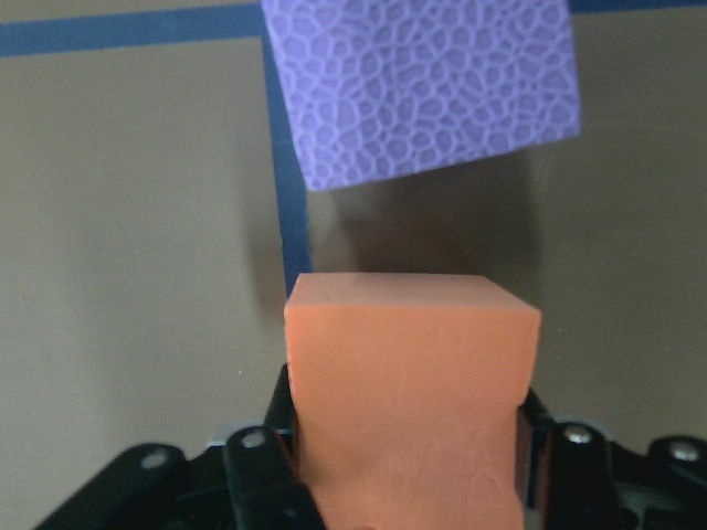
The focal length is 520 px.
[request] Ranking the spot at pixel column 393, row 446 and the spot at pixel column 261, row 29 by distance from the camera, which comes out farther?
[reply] spot at pixel column 261, row 29
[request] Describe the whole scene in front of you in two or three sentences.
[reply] An orange block sits between the black fingers of a gripper at the bottom of the view. Above it is a flat-looking purple item with a pebble-like pattern. The surface beneath is greyish-beige and has blue lines running across it.
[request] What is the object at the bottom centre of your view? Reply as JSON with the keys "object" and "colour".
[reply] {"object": "block", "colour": "orange"}
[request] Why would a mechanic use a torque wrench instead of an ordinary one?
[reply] A torque wrench lets the mechanic tighten a bolt to a specified torque, so it is neither too loose nor too tight.
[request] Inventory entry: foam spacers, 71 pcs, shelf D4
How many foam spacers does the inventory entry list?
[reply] 71 pcs
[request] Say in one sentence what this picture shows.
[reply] A black gripper is around an orange block, with a purple patterned item nearby on a greyish-beige surface marked with blue lines.
